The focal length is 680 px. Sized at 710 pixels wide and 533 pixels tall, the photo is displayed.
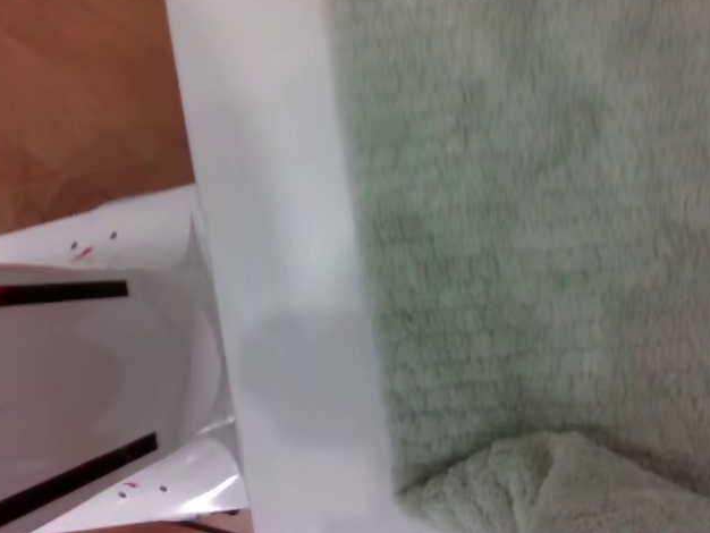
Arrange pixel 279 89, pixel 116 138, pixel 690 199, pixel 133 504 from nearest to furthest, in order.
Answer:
1. pixel 690 199
2. pixel 279 89
3. pixel 133 504
4. pixel 116 138

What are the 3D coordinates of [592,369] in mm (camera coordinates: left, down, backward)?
(-76, 33, -222)

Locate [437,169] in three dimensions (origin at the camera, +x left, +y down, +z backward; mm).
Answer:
(-28, -33, -234)

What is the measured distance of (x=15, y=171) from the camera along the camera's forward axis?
1.285 m

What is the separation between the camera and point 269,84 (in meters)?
0.253

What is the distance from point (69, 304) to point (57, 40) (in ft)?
2.848

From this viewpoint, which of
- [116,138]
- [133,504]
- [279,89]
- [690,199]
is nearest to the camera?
[690,199]

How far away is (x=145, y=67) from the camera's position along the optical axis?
121.6 centimetres

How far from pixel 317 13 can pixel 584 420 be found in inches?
6.56

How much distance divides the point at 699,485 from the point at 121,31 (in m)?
1.228

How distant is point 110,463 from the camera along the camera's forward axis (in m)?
0.585

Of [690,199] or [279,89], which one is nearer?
[690,199]

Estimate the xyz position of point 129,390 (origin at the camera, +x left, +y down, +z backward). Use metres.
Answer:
(0.202, 0.112, -0.622)

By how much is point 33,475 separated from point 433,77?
433 mm

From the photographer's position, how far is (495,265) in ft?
0.751

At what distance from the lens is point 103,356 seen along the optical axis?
59.8 cm

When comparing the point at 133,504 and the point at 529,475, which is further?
the point at 133,504

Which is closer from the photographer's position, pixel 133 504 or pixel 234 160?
pixel 234 160

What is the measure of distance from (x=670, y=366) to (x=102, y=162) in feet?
3.897

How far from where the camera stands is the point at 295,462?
0.255 m

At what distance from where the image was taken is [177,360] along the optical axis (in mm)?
683

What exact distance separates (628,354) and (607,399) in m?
0.016

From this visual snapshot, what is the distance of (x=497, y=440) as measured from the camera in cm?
22.9
